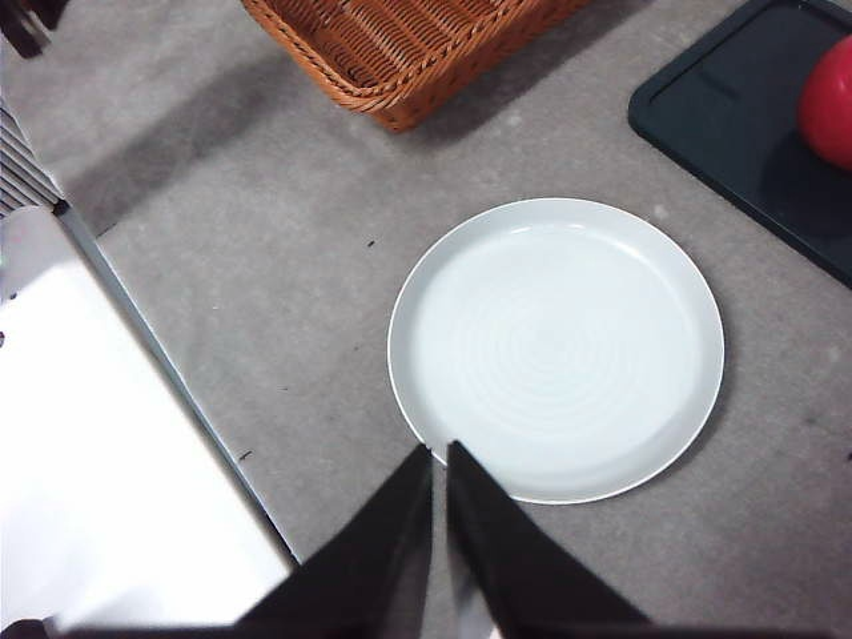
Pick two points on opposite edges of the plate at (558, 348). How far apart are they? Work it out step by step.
Physical size ≈ 18.7 cm
Edge pixels: (410, 272), (704, 424)
Apparent size = sqrt((704 - 410)^2 + (424 - 272)^2) = 331 px
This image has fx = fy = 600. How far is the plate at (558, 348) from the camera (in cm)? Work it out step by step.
Depth = focal length * physical size / apparent size = 600 * 18.7 / 331 = 33.9 cm
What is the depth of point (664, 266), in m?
0.355
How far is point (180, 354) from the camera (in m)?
0.403
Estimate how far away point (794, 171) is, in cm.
36.9
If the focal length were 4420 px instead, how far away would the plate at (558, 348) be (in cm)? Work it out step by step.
Depth = focal length * physical size / apparent size = 4420 * 18.7 / 331 = 249.7 cm
